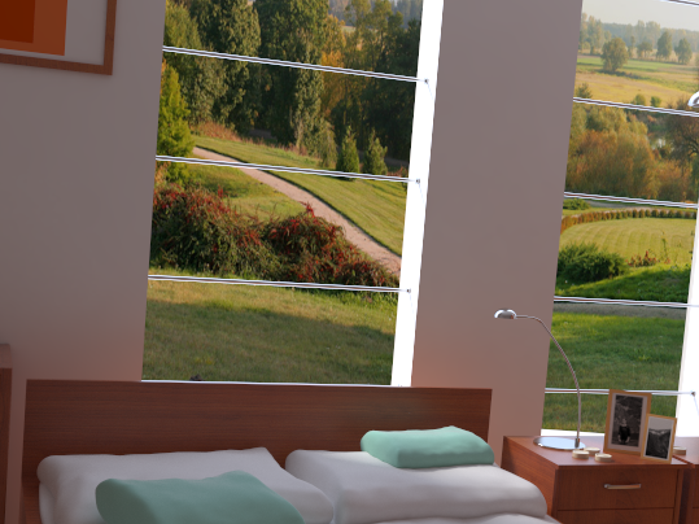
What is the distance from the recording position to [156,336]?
224 inches

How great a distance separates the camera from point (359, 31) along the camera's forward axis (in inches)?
230

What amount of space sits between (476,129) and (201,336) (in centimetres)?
238

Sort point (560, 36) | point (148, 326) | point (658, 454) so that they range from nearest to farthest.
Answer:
point (658, 454) < point (560, 36) < point (148, 326)

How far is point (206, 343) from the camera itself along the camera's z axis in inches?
228

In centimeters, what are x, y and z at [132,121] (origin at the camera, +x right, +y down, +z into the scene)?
(-65, -42, 353)

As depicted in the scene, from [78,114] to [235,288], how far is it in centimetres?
240

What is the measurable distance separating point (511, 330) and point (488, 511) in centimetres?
102

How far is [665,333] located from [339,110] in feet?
6.89

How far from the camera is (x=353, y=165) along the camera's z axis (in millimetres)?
5897

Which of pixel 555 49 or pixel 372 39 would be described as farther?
pixel 372 39

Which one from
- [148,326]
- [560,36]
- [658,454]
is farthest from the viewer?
[148,326]

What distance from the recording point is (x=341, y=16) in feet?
19.1

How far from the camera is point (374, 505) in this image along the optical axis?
2.96m

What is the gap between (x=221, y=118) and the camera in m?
5.71

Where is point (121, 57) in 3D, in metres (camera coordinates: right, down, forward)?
(-0.68, -0.61, 3.50)

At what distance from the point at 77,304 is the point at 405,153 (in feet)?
8.99

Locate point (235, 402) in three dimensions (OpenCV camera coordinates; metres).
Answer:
(-0.34, 0.42, 3.44)

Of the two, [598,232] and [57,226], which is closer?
[57,226]

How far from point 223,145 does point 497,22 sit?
2191 millimetres

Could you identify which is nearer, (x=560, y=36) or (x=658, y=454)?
(x=658, y=454)

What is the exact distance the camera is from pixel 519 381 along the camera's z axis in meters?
3.99

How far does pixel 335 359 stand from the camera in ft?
19.5
